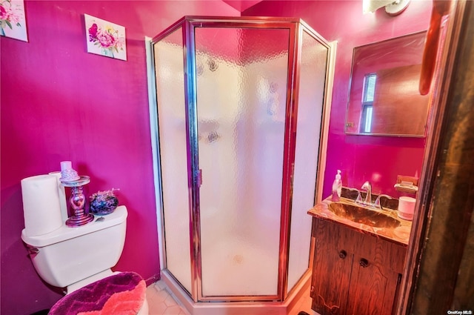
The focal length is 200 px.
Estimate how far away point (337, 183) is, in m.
1.51
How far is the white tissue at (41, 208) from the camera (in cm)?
98.6
